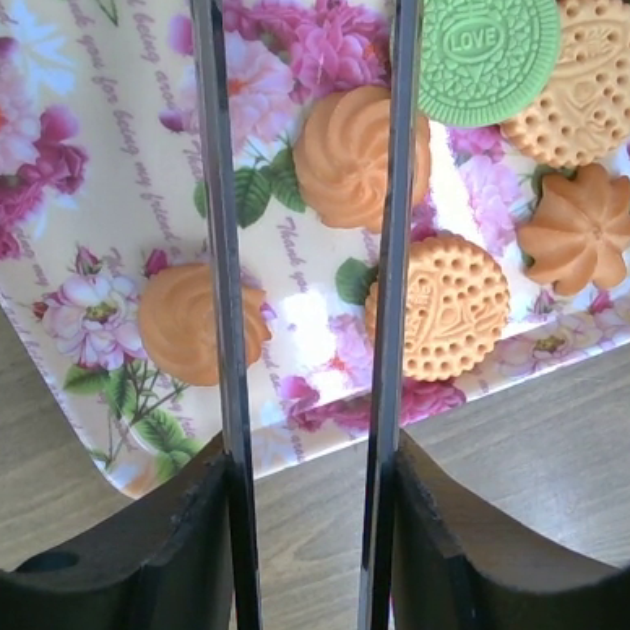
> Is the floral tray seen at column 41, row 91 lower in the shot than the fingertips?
no
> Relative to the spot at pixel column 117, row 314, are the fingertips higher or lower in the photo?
lower
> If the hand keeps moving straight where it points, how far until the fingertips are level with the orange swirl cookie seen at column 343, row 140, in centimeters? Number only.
8.2
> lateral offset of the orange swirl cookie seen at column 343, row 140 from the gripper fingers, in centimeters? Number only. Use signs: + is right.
0.9
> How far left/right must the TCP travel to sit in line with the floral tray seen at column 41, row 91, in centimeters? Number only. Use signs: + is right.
-7.5
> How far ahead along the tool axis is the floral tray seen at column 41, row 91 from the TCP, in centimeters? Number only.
8.9
